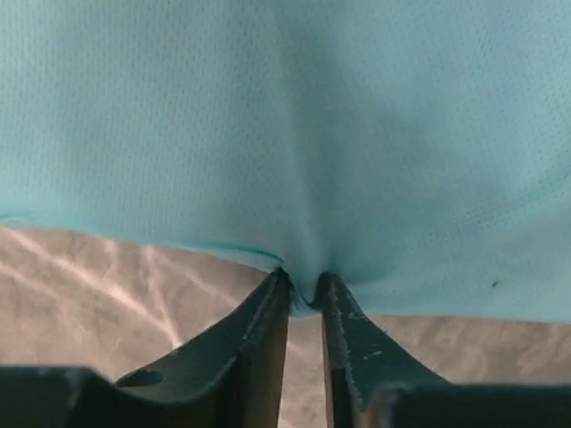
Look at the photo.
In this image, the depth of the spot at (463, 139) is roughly 0.13 m.
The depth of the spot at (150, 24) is 0.11 m.
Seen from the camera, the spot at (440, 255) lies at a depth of 0.14 m.
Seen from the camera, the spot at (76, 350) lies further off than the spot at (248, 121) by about 0.04 m.
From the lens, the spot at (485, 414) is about 0.03 m away.
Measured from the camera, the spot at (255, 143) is 0.13 m away.
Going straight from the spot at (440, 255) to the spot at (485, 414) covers 0.12 m.
